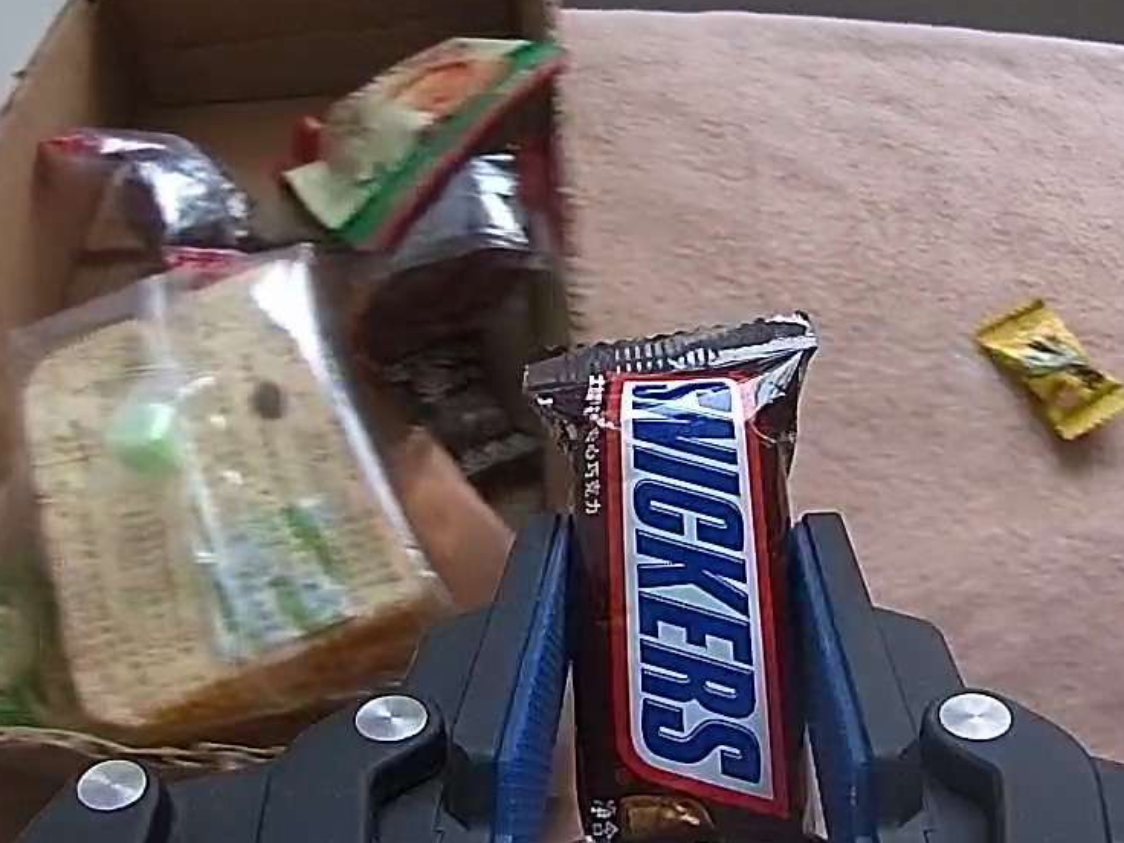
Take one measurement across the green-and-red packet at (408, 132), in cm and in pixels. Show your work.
Actual span ≈ 7.6 cm
Edges: (312, 225), (505, 40)
Span in pixels = sqrt((505 - 312)^2 + (225 - 40)^2) = 267 px
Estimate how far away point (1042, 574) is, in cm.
22.4
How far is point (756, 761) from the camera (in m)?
0.090
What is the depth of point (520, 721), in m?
0.078
